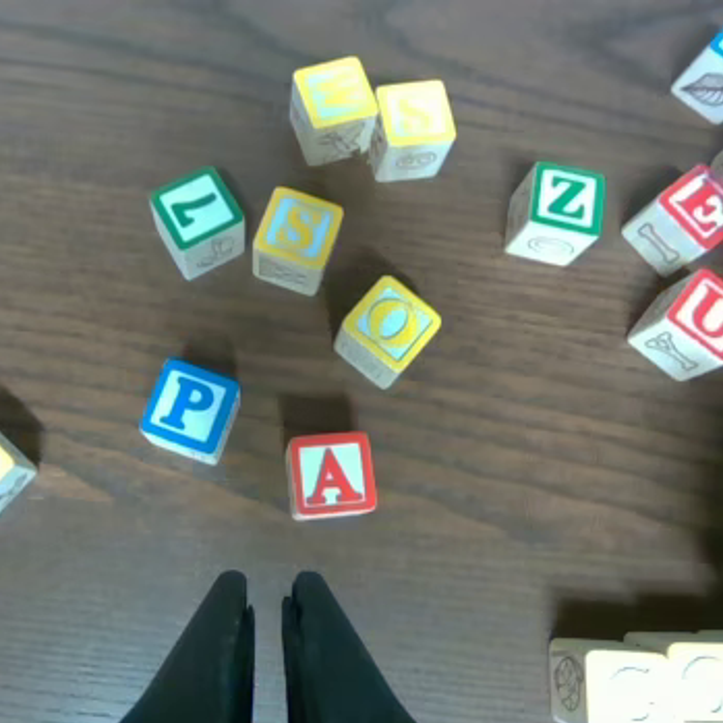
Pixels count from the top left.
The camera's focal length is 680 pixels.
1. Rejecting the object shown lower in the frame, which of the blue-faced cube near (x=187, y=421) or the yellow block near (x=413, y=106) would be chosen?
[A] the yellow block
[B] the blue-faced cube
A
2. If the arm was aimed at the yellow cube near (x=303, y=218) but stopped at the yellow block near (x=413, y=106), on which side of its target did it miss, right or left?
[A] right
[B] left
A
3. If this photo were rotated 180 degrees, would the yellow cube near (x=303, y=218) end up to the right or left of the blue-faced cube near (x=187, y=421)?
[A] right
[B] left
B
4. In a NumPy image array indexed as img[row, col] with row 0 at the top, is the row index of the yellow block near (x=413, y=106) larger than that of the blue-faced cube near (x=187, y=421)?
[A] no
[B] yes
A
5. With zero at the image's left edge, would a horizontal ruler reading at the yellow block near (x=413, y=106) exceed one at the blue-faced cube near (x=187, y=421)?
[A] no
[B] yes
B
